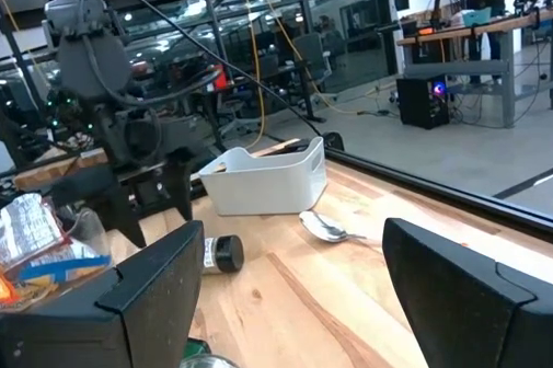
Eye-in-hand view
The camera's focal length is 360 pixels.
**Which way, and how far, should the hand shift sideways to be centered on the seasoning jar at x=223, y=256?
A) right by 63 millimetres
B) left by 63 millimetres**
B) left by 63 millimetres

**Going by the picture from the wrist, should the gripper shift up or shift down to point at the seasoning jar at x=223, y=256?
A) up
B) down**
B) down

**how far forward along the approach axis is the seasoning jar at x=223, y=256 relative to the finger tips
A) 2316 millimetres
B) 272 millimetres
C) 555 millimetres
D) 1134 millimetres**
B) 272 millimetres

